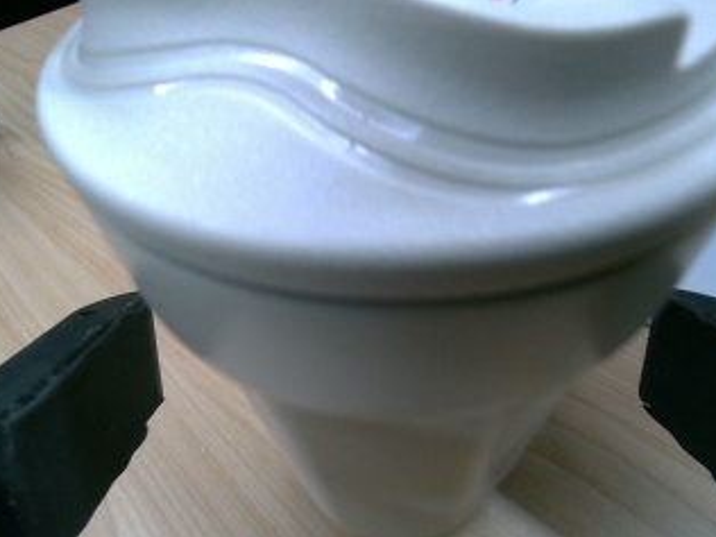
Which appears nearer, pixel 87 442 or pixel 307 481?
pixel 87 442

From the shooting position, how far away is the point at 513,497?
0.16m

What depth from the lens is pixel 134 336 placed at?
7.5cm

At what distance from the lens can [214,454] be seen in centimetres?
17.2

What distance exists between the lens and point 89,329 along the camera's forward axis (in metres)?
0.07

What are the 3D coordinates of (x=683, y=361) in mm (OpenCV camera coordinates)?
(51, 14, 77)

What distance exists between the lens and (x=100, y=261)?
0.759 ft

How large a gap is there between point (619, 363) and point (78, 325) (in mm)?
182

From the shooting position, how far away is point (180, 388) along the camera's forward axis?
18.9 centimetres

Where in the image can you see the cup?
(408, 336)

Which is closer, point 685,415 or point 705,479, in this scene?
point 685,415

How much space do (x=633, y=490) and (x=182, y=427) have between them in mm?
154

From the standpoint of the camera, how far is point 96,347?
2.62 inches

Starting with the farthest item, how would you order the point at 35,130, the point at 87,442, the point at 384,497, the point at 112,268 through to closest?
the point at 35,130, the point at 112,268, the point at 384,497, the point at 87,442

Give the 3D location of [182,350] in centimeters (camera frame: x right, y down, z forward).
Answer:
(-7.2, 3.3, 20.0)

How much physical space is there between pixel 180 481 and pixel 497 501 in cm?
10.5

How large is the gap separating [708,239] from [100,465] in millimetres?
226

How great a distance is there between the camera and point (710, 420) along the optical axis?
2.88 inches
